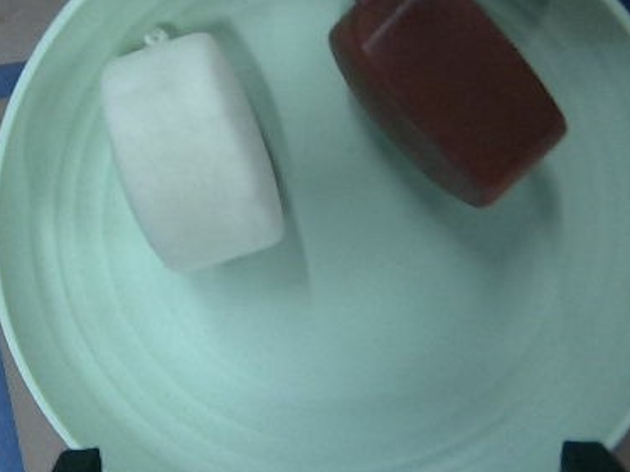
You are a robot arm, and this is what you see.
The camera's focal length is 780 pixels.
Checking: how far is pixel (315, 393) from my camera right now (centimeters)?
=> Roughly 25.7 centimeters
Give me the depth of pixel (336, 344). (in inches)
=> Roughly 10.0 inches
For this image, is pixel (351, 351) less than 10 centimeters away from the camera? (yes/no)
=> No
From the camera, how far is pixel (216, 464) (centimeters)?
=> Roughly 25.4 centimeters
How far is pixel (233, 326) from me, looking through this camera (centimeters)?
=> Roughly 25.1 centimeters
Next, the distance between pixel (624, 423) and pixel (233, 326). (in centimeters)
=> Roughly 12.0 centimeters
